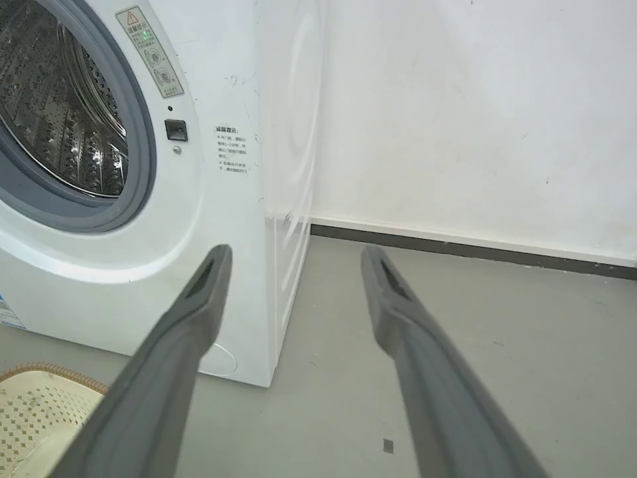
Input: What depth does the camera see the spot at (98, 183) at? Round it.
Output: 62 centimetres, roughly.
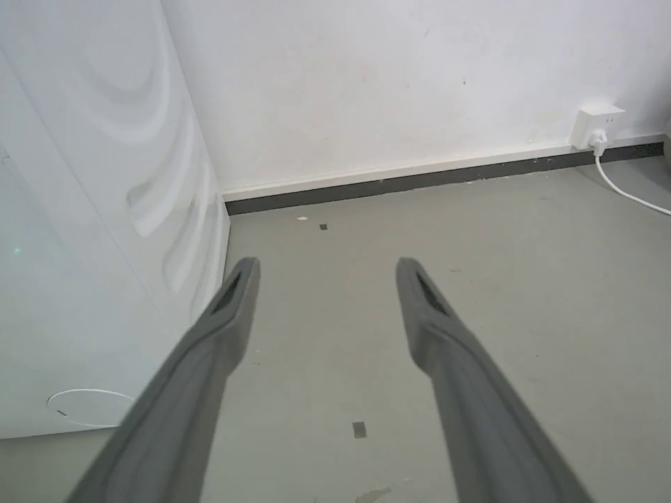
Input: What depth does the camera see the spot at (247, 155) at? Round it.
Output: 76 centimetres, roughly.
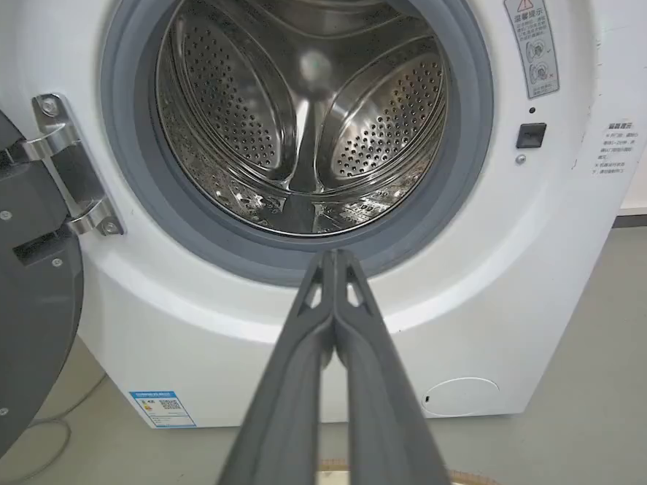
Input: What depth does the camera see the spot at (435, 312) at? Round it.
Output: 41 centimetres, roughly.
